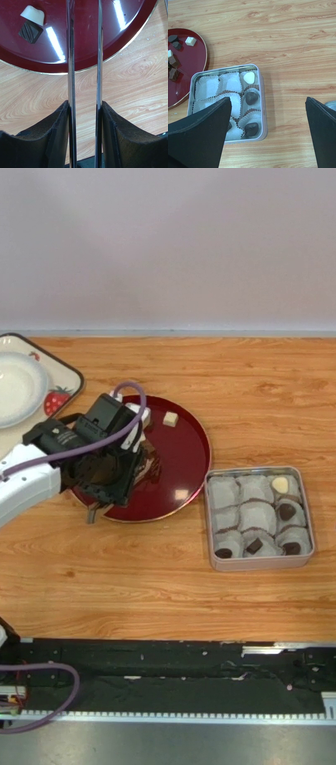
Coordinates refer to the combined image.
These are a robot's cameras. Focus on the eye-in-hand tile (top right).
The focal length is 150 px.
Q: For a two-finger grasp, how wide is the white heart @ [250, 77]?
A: Width-wise, the white heart @ [250, 77] comes in at 31 mm.
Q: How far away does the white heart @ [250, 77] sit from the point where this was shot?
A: Judging by eye, the white heart @ [250, 77] is 403 mm from the camera.
